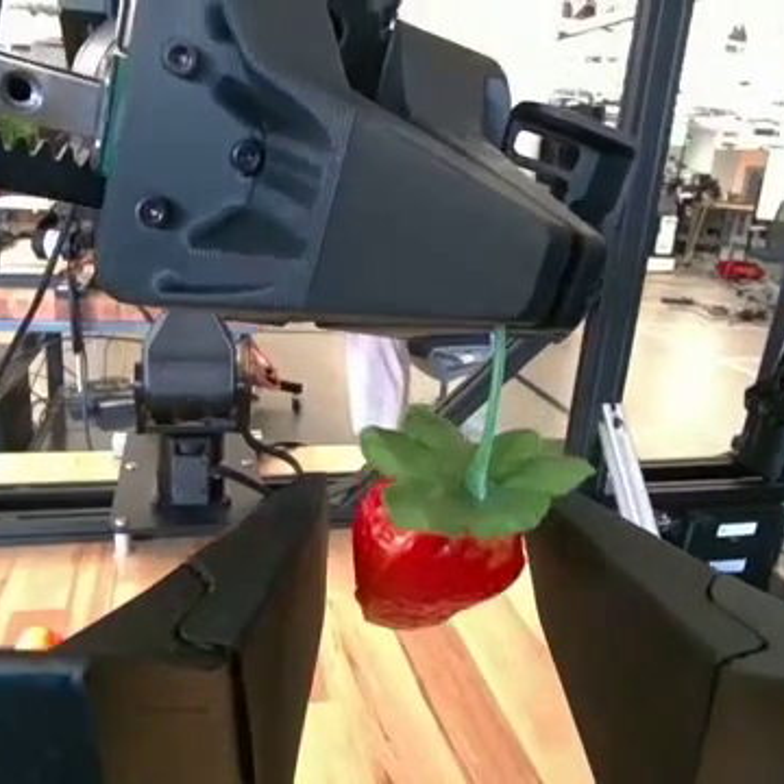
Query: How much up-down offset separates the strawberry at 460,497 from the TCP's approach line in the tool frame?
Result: 0.8 cm up
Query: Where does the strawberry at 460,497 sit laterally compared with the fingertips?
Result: 0.3 cm to the right
